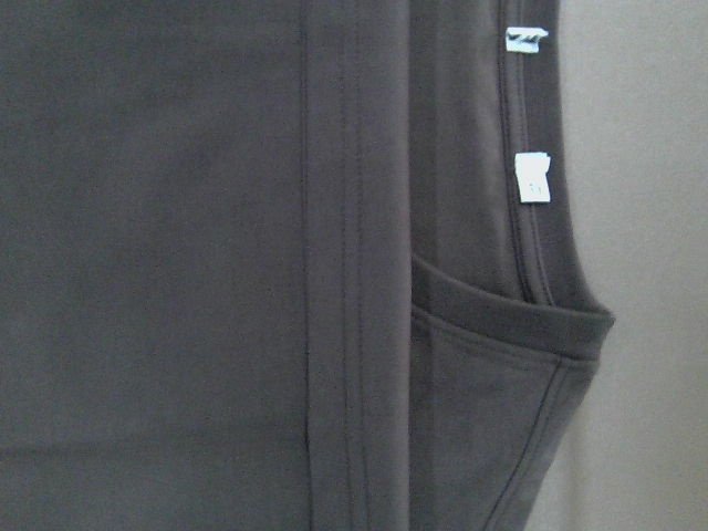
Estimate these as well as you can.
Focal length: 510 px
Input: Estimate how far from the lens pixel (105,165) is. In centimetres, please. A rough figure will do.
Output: approx. 20 cm
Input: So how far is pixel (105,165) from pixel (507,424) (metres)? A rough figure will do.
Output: approx. 0.18 m
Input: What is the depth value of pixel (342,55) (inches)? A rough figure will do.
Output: approx. 8 in
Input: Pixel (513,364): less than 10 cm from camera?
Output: nope
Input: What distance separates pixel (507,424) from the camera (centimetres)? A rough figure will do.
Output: approx. 19 cm
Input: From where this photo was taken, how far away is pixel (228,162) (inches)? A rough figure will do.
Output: approx. 8 in
